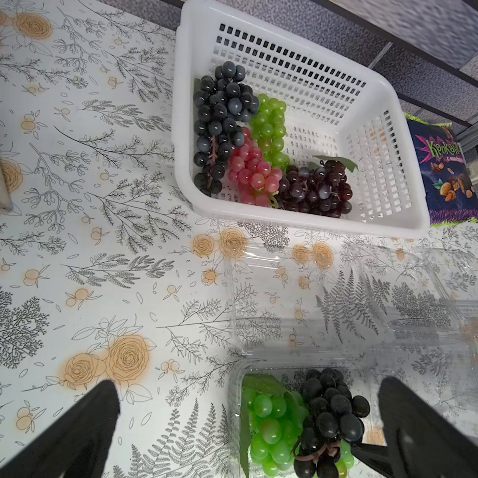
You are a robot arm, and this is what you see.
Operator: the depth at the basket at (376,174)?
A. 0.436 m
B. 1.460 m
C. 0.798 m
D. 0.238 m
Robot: A.
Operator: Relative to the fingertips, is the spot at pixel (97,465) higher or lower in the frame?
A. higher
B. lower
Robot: B.
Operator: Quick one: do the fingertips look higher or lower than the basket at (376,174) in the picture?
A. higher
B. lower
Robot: B.
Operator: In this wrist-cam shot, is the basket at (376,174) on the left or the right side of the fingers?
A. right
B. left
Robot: A.
